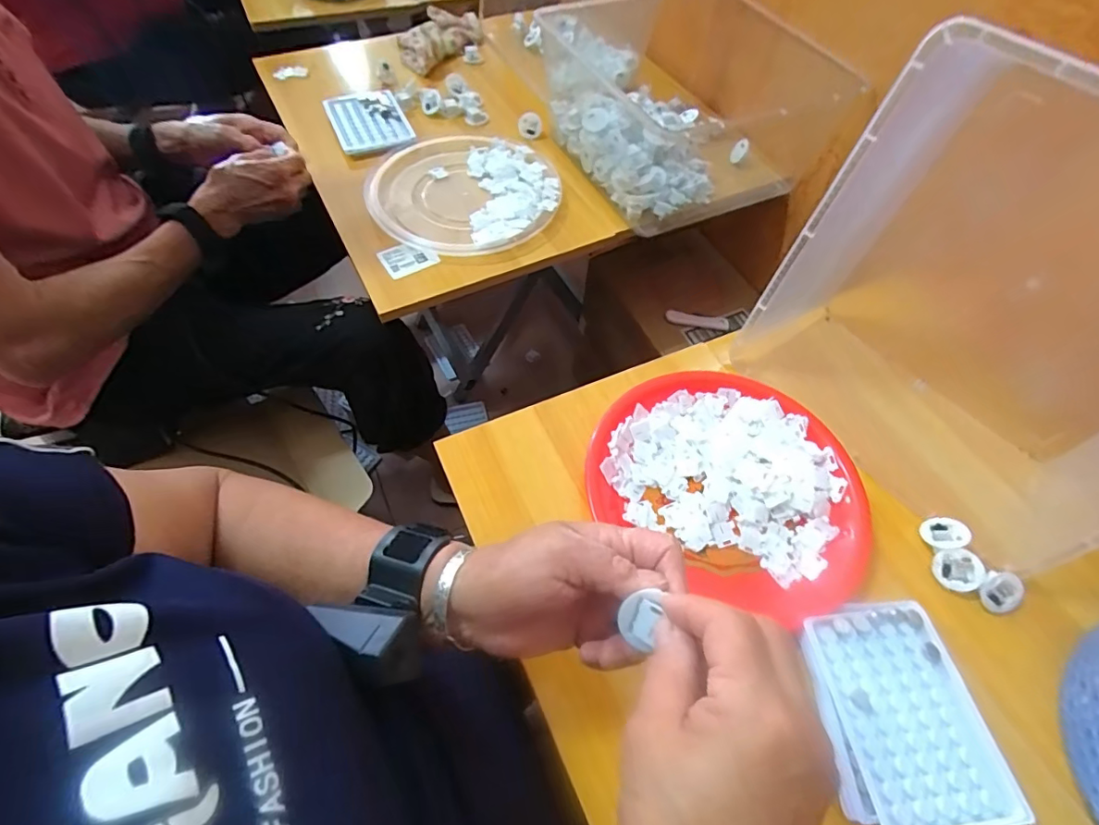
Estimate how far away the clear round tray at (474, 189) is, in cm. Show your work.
Endpoints: (363, 195), (562, 195)
Physical size ≈ 25.1 cm
Apparent size = 562 − 363 = 199 px
Focal length ≈ 520 px
Distance from the camera = focal length × physical size ÷ apparent size = 520 × 25.1 ÷ 199 = 65.6 cm
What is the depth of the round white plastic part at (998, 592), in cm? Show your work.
Endpoints: (977, 591), (1025, 591)
Physical size ≈ 3.8 cm
Apparent size = 1025 − 977 = 48 px
Distance from the camera = focal length × physical size ÷ apparent size = 520 × 3.8 ÷ 48 = 41.2 cm
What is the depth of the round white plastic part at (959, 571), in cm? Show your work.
Endpoints: (931, 571), (987, 571)
Physical size ≈ 4.4 cm
Apparent size = 987 − 931 = 56 px
Distance from the camera = focal length × physical size ÷ apparent size = 520 × 4.4 ÷ 56 = 40.9 cm
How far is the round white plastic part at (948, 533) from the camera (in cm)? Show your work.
Endpoints: (919, 535), (971, 532)
Physical size ≈ 4.3 cm
Apparent size = √((971 − 919)² + (535 − 532)²) = 52 px
Distance from the camera = focal length × physical size ÷ apparent size = 520 × 4.3 ÷ 52 = 43.0 cm
